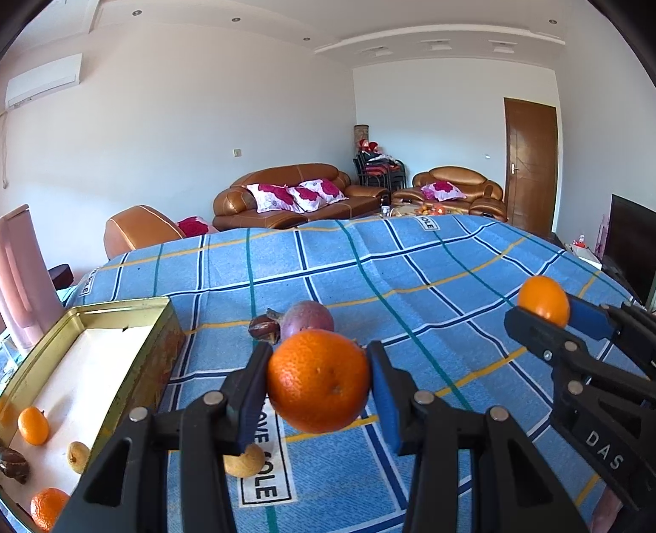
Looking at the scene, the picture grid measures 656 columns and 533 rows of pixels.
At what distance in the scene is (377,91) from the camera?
12.159 feet

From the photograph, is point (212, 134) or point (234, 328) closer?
point (234, 328)

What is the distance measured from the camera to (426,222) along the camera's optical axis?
438mm

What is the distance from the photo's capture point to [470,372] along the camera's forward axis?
0.189 metres

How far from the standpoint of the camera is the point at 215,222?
2470 millimetres

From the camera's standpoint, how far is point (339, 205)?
280.9 cm

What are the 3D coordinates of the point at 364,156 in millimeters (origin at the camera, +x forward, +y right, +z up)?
(3817, 588, 1743)

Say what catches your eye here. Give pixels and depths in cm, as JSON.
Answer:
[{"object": "dimpled mandarin", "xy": [319, 381], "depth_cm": 9.0}]

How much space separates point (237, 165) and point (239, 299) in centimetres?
276.1

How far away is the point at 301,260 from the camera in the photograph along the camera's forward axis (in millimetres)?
371

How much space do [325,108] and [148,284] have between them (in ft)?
13.232

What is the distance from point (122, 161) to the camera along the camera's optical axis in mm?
1642

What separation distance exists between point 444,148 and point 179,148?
362.1cm

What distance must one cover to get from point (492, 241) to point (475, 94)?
4.108 m

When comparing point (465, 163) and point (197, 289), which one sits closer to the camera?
point (197, 289)

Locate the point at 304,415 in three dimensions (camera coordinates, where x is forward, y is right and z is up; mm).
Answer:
(86, -8, -56)

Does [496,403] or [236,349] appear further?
[236,349]

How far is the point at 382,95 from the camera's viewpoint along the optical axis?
369.7cm
